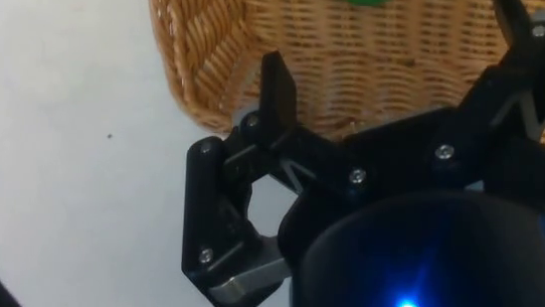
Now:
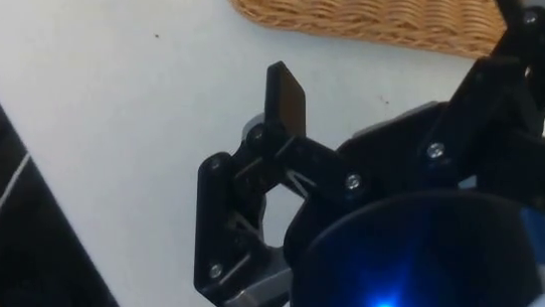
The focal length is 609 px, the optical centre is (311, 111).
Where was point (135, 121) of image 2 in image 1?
[96, 229]
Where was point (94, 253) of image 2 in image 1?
out of view
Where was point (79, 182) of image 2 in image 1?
[43, 295]
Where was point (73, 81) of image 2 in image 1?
[19, 190]
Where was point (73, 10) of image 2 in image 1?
[7, 115]
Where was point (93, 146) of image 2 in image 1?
[52, 257]
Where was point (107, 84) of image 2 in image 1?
[58, 191]
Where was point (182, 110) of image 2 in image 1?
[148, 214]
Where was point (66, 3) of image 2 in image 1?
out of view
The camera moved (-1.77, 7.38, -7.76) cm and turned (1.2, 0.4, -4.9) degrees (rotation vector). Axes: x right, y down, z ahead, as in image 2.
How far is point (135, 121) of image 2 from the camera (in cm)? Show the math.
Same point in image 1: (96, 229)
Lens distortion: small
Corrected for the turn = (96, 229) rotated by (-1.2, -0.4, 4.9) degrees = (80, 223)
Parallax in y = 223 - 121 = 102 px
Pixels from centre = 223 - 111 = 112 px
Depth = (focal length * move down - pixels from centre * move ahead) / parallax = (609 * 7.38 - 112 * (-7.76)) / 102 = (4494.42 - (-869.12)) / 102 = 5363.54 / 102 = 52.6 cm
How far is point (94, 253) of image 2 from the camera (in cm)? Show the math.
Same point in image 1: out of view, so can't triangulate
Estimated depth: about 61.0 cm
